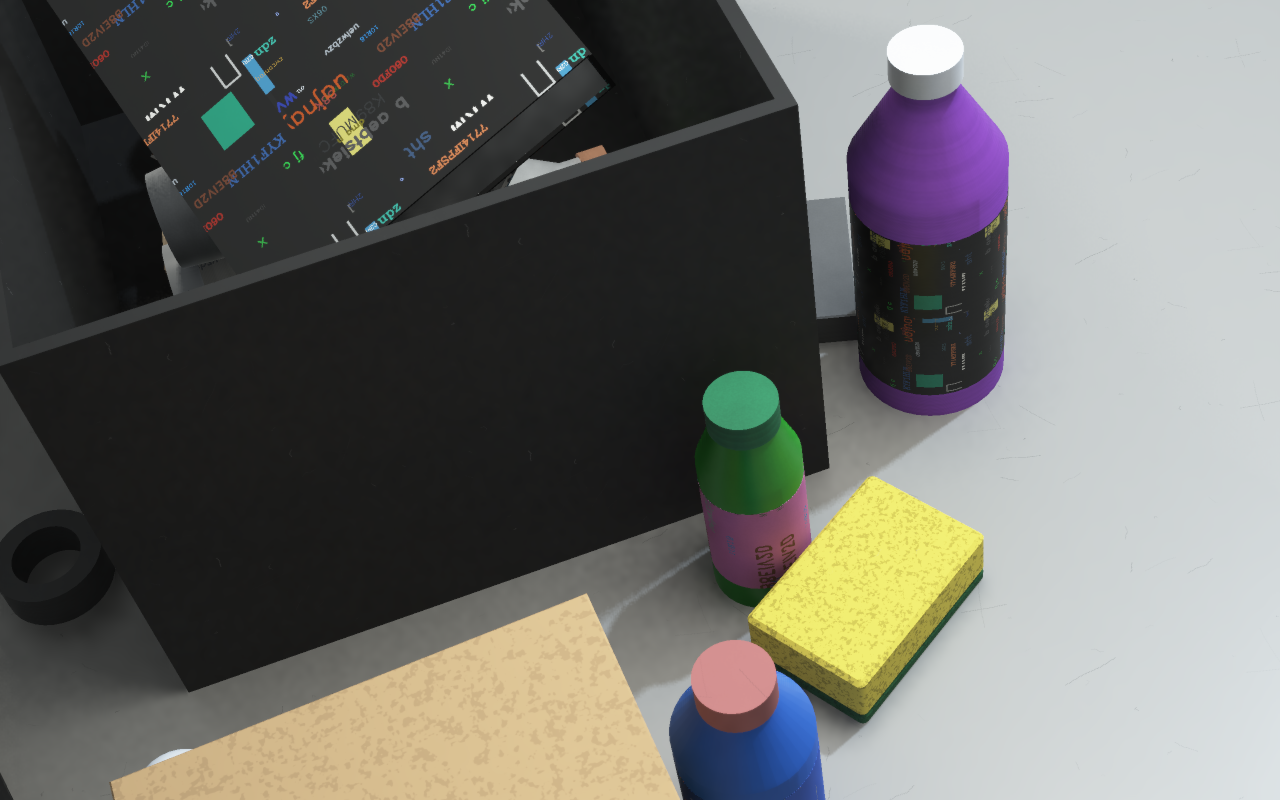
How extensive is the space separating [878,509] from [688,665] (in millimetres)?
104

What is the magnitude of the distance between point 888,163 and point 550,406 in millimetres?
169

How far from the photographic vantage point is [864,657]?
0.777m

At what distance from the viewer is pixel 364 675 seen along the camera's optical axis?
2.754 ft

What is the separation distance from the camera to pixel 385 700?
2.341 feet

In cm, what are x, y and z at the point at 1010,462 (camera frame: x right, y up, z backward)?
(16.5, -2.8, -86.7)

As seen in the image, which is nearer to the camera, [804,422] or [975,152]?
[975,152]

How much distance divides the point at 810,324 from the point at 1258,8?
1.285ft

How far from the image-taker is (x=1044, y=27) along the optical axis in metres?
1.047

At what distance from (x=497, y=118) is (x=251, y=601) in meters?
0.230

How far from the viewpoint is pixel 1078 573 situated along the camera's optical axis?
82.6 cm

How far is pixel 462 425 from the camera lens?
2.550 feet

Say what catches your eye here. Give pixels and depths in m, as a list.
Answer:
- sponge (868, 597): 0.795 m

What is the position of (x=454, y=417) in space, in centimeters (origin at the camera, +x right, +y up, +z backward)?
(-7.4, -0.7, -77.2)

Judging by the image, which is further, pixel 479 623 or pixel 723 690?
pixel 479 623

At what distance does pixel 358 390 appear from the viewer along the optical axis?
744mm

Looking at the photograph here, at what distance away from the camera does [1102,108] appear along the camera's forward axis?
1002 millimetres
